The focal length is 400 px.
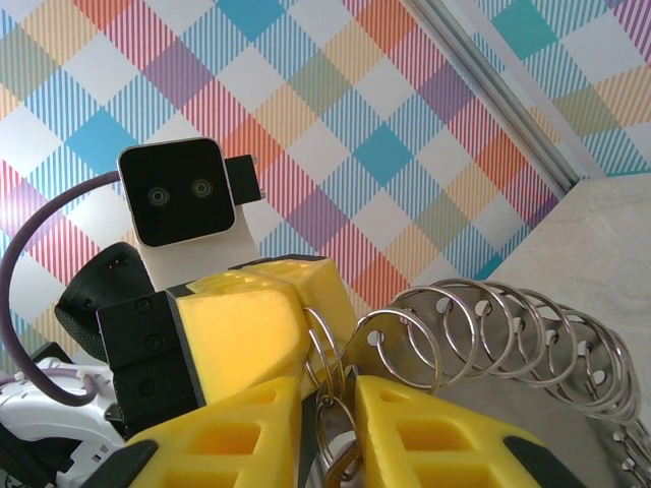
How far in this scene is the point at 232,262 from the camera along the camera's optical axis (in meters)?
0.18

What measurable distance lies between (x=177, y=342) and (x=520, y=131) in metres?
0.81

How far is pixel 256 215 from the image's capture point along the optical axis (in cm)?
72.1

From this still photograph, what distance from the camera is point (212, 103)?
69.7cm

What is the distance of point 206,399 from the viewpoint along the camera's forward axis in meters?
0.10

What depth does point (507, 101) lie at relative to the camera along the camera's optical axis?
2.505ft

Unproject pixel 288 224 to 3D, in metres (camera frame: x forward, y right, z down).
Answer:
(0.731, -0.059, -0.039)

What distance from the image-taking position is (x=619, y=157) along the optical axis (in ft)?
2.21

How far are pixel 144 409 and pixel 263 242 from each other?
583 millimetres

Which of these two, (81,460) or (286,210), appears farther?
(286,210)

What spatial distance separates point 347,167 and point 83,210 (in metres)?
0.47

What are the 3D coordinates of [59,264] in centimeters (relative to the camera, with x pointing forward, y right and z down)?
(67.6, -44.6, 3.3)

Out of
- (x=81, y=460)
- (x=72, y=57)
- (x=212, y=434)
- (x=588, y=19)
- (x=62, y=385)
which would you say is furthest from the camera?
(x=72, y=57)

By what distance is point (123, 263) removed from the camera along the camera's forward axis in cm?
23.0

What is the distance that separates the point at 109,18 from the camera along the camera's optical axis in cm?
66.0

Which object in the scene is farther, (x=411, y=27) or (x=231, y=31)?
(x=411, y=27)

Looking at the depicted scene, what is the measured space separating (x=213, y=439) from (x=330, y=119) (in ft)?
2.34
